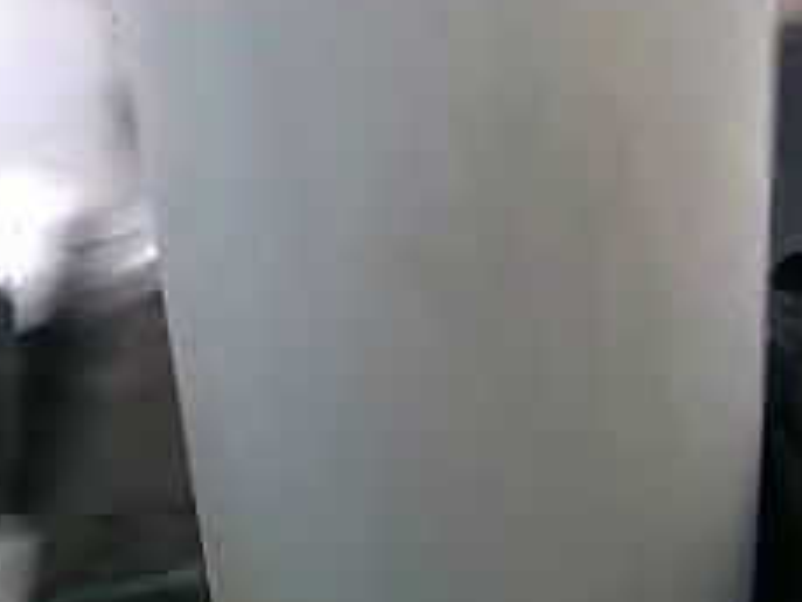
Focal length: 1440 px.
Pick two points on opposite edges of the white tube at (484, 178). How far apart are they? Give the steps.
Actual span ≈ 3.1 cm
Opposite edges: (155, 178), (765, 178)
Span in pixels = 765 − 155 = 610 px
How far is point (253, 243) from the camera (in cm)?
7.0
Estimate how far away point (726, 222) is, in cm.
7.0
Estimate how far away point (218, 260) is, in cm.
7.2
